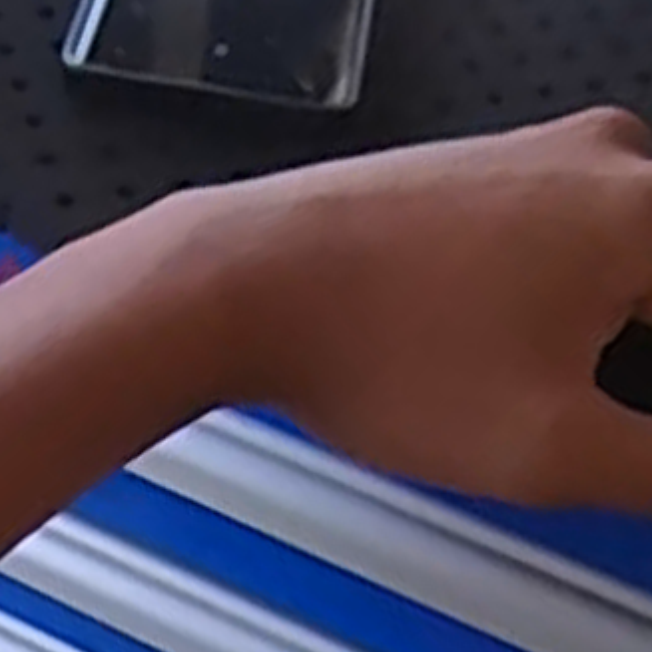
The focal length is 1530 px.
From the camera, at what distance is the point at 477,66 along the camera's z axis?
455 millimetres

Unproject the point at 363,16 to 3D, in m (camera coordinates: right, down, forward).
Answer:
(0.010, -0.087, 0.451)

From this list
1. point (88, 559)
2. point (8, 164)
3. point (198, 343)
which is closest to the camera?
point (198, 343)

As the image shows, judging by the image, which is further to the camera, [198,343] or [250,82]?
[250,82]

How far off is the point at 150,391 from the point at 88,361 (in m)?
0.015

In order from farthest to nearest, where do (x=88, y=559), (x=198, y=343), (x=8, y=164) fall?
(x=88, y=559), (x=8, y=164), (x=198, y=343)

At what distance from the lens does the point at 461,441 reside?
0.321 m

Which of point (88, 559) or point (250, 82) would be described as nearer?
point (250, 82)

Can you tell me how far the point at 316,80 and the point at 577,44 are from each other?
9.2cm

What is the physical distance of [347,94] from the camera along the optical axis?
1.392 feet

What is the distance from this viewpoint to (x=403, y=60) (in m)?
0.443

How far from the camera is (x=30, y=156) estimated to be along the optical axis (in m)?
0.400

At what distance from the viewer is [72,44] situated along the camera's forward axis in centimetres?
42.3

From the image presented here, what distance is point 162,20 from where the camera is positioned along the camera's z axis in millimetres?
439

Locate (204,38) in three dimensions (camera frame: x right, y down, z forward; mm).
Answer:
(-34, -80, 437)

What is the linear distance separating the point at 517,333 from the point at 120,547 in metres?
0.197

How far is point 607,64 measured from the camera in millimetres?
469

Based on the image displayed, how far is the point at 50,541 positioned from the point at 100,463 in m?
0.175

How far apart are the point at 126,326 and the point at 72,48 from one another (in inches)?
5.68

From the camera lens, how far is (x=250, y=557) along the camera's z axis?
1.513ft

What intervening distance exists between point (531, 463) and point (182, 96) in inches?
5.96

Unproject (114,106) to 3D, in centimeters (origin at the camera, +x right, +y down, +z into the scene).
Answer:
(-5.7, -5.9, 41.4)

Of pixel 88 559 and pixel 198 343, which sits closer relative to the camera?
pixel 198 343
